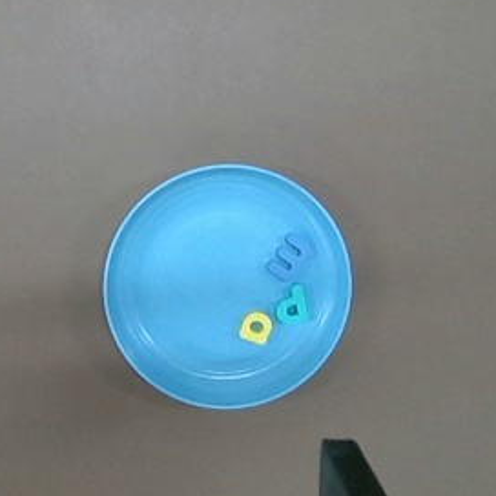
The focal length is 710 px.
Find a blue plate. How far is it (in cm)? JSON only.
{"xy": [228, 267], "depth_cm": 57.7}
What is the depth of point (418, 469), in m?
0.599
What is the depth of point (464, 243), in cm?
58.6
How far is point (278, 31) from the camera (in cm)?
57.0
